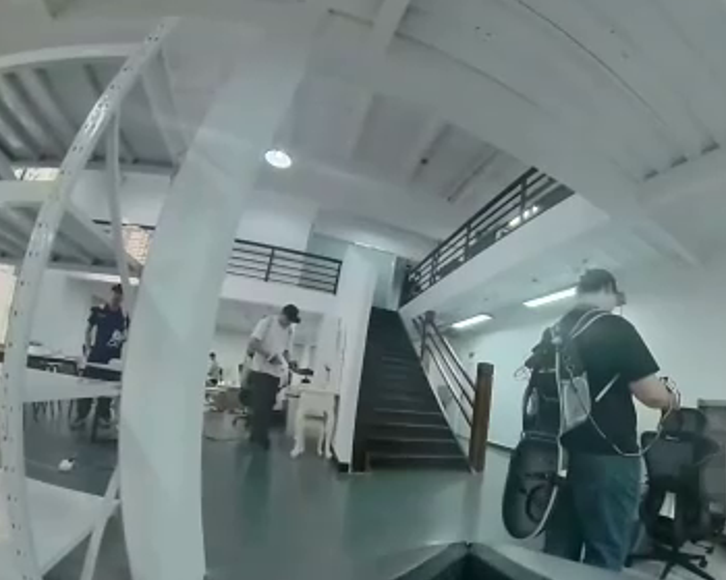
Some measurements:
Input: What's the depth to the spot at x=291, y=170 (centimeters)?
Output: Roughly 686.8 centimeters from the viewpoint.
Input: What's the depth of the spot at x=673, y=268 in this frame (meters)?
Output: Depth: 2.318 meters.
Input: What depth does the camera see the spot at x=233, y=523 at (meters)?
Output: 1.492 meters, roughly.
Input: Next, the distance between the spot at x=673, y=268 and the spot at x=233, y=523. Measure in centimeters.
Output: approx 441.1 centimeters
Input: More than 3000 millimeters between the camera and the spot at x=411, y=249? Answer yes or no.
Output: yes
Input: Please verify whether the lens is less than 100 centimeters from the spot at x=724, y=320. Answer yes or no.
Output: no
